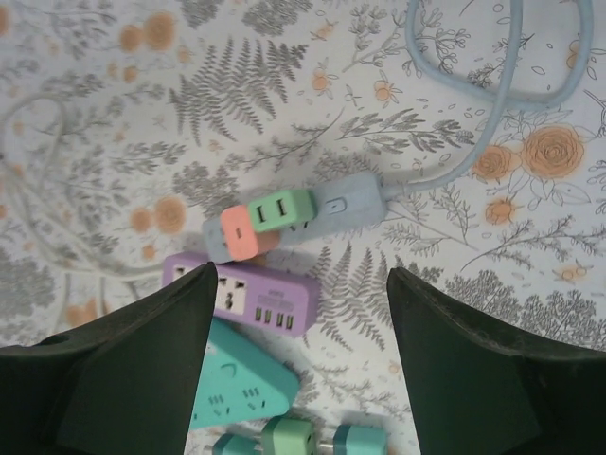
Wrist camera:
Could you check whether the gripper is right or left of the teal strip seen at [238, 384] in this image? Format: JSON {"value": "right"}
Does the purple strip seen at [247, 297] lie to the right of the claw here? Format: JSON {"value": false}
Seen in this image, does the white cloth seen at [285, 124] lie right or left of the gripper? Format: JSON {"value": "left"}
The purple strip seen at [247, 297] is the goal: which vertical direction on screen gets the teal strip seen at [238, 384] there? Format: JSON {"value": "up"}
